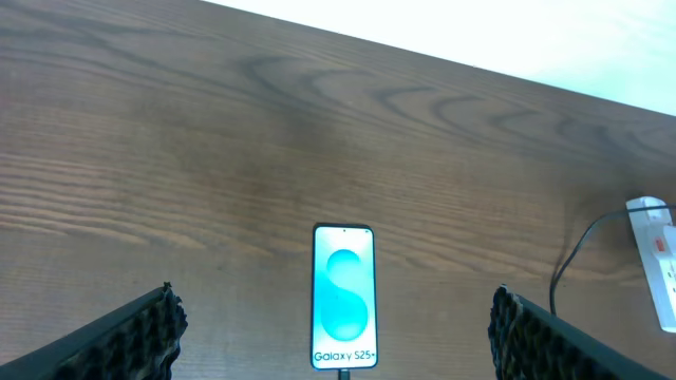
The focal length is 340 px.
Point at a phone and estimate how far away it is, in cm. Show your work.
Location: (343, 342)
Edges: (312, 296), (375, 296)
Span in pixels = 375 - 312 = 63 px
True span ~ 7.5 cm
Distance = focal length * true span / span in pixels = 340 * 7.5 / 63 = 40.5 cm
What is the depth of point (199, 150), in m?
0.418
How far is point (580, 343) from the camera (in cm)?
6.9
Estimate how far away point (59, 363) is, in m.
0.060
